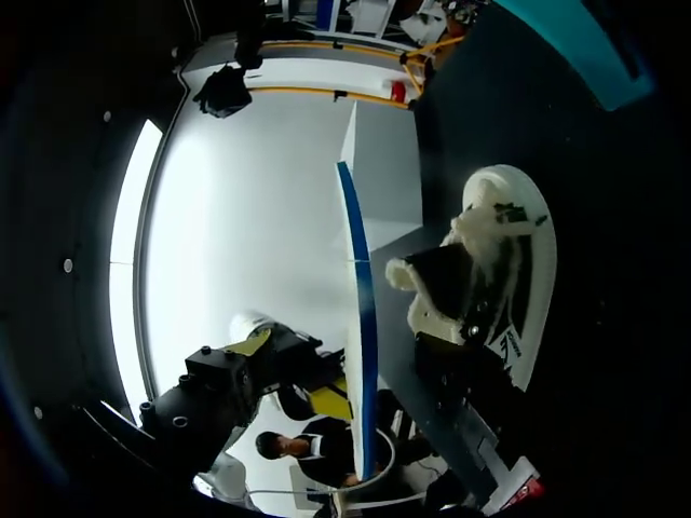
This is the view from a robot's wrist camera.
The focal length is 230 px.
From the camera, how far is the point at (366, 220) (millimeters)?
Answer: roughly 406mm
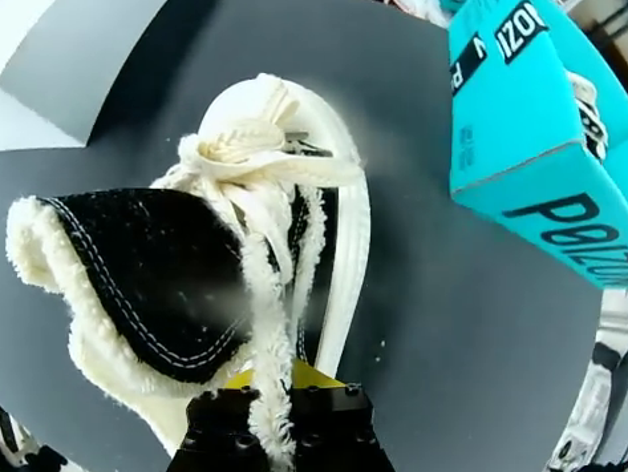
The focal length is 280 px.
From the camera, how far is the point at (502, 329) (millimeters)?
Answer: roughly 240mm
